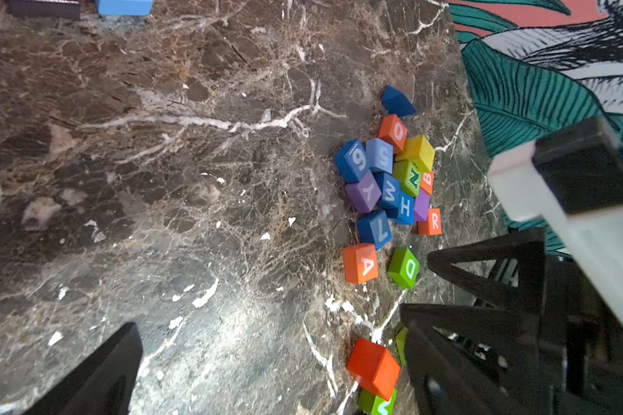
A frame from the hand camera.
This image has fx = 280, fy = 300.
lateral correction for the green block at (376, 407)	Right.
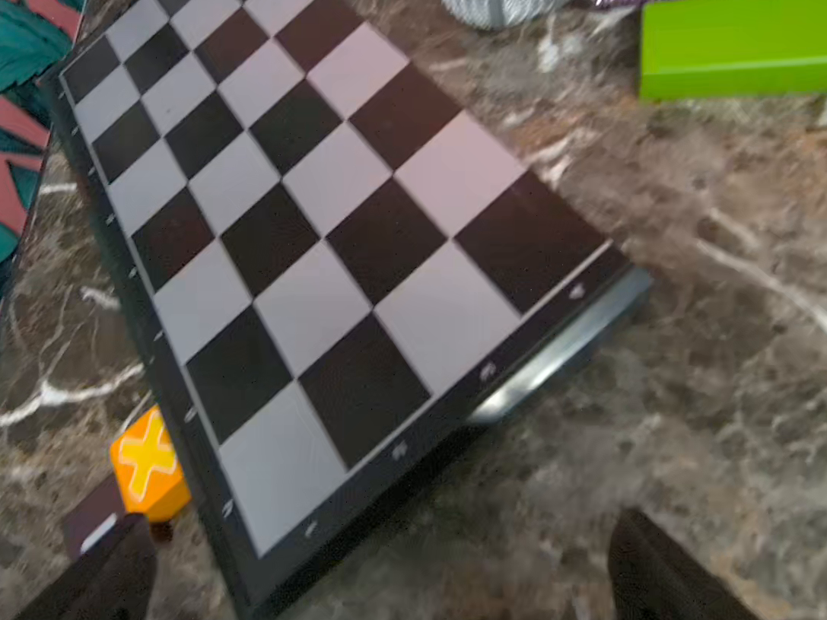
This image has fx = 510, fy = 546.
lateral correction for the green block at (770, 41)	Right.
